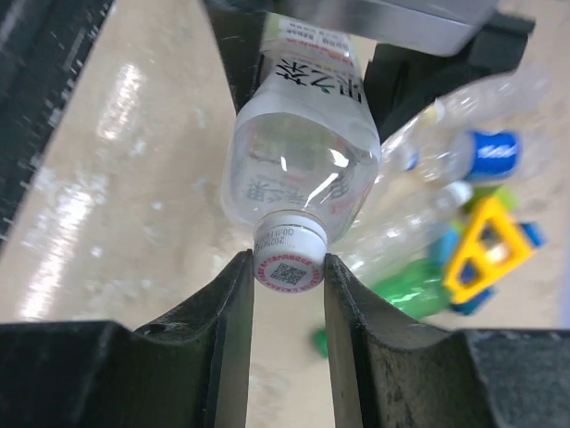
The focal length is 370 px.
Which is nearest the camera out of pixel <482, 371> and pixel <396, 101>? I'd say pixel <482, 371>.
Need depth of pixel <536, 36> from the camera. Report lengths in inches. Roughly is fine. I'd say 23 inches.
I'm trying to tell which is farther from the camera, pixel <480, 84> or pixel <223, 150>. I think pixel <480, 84>.
Camera distance of pixel <104, 258>? Report lengths in inches. Roughly is fine. It's about 13 inches away.
Work out how far pixel <58, 262> is from pixel <223, 150>. Report lengths in inches. Roughly is fine. Estimated: 7 inches.
distance from camera to pixel <58, 262>? Report lengths in inches. Roughly is fine. 13 inches or so.
